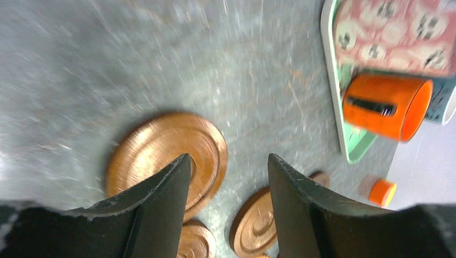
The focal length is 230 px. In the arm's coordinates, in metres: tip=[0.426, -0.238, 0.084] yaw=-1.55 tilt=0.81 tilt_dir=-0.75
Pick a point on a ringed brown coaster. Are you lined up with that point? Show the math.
Ringed brown coaster: pixel (178, 134)
Going straight down, the gripper lands at: (185, 132)
Error right in the picture ≈ -0.007 m
Error up in the picture ≈ 0.000 m
Picture right, in the arm's axes = (cos(yaw), sin(yaw)) = (cos(-1.55), sin(-1.55)) = (0.021, -1.000)
Picture up, in the arm's axes = (-sin(yaw), cos(yaw)) = (1.000, 0.021)
Move = error right · picture right + error up · picture up = -0.007 · (0.021, -1.000) + 0.000 · (1.000, 0.021) = (0.000, 0.007) m
Goal = tip + move = (0.426, -0.238) + (0.000, 0.007) = (0.426, -0.231) m
Length of the move = √(0.000² + 0.007²) = 0.007 m
Lined up (within 0.02 m)? 0.007 < 0.02, so yes
